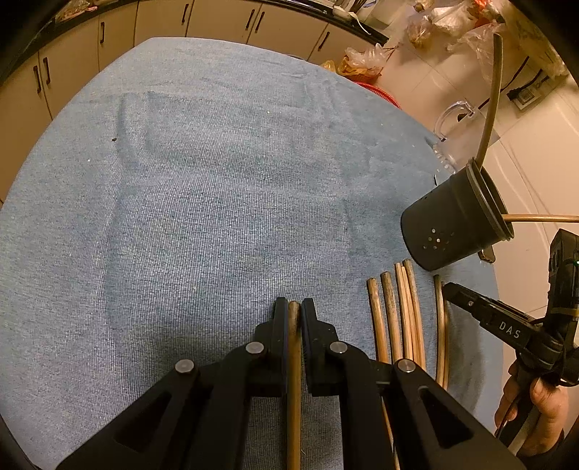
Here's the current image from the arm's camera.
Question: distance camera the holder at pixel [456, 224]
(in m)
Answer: 0.147

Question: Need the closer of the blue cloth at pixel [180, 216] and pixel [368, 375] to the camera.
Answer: pixel [368, 375]

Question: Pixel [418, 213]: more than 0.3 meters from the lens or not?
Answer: no

